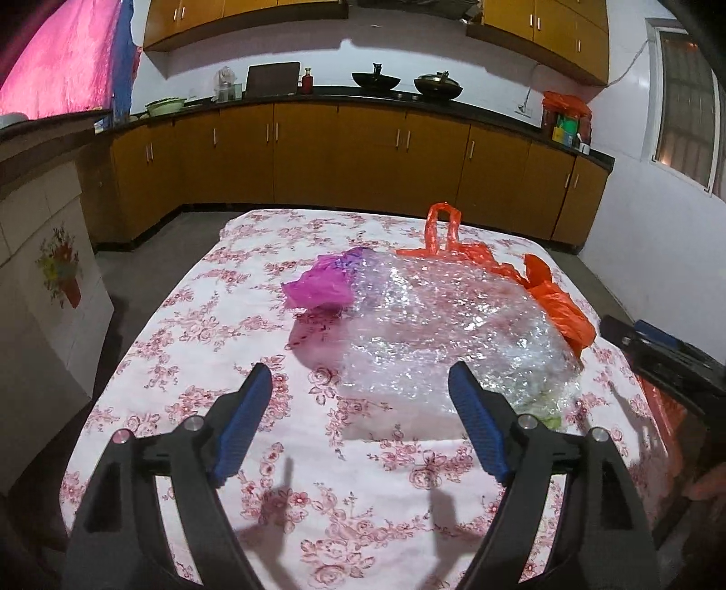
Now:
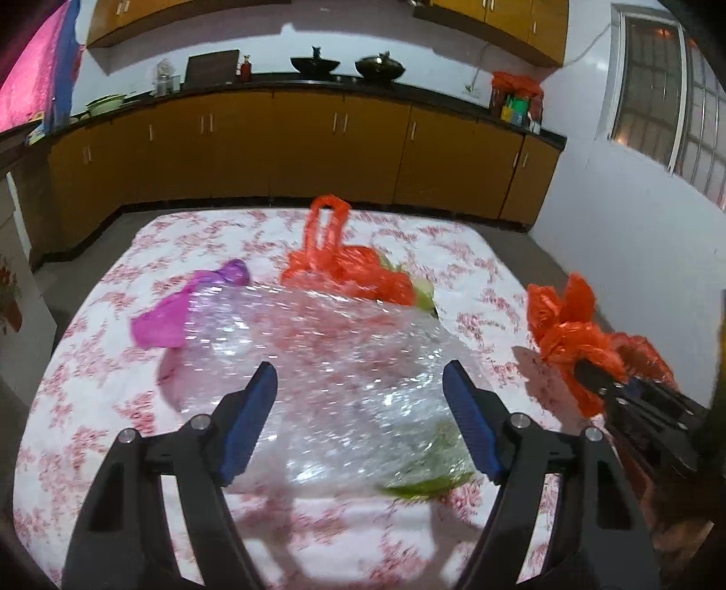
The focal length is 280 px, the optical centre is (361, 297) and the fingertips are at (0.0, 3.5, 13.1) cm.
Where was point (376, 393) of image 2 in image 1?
[505, 343]
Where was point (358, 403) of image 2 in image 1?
[495, 349]
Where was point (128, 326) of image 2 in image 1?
[245, 297]
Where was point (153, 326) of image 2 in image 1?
[307, 289]
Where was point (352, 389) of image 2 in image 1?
[490, 339]
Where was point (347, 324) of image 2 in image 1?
[486, 292]
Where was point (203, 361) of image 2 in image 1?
[367, 316]
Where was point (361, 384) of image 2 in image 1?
[495, 336]
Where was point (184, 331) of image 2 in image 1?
[346, 291]
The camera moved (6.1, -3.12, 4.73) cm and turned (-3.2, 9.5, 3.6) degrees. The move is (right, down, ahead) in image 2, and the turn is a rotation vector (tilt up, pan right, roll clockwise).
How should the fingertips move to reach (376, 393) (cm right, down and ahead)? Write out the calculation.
Same point in image 1: (505, 343)
Lens distortion: too large to triangulate
Estimated depth ≈ 14.1 cm
Right of the camera ≈ 0.8 cm
Down from the camera ≈ 5.0 cm
From the fingertips = (right, down, depth) − fingertips = (0.8, 5.0, 14.1) − (0.0, 3.5, 13.1) = (0.8, 1.5, 1.0) cm
Between the fingers? maybe
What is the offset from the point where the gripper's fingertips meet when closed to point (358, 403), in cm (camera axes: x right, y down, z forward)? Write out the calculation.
Same point in image 1: (495, 349)
Lens distortion: too large to triangulate
Estimated depth ≈ 13.9 cm
Right of the camera ≈ -0.2 cm
Down from the camera ≈ 5.6 cm
From the fingertips = (right, down, depth) − fingertips = (-0.2, 5.6, 13.9) − (0.0, 3.5, 13.1) = (-0.2, 2.1, 0.8) cm
Between the fingers? no
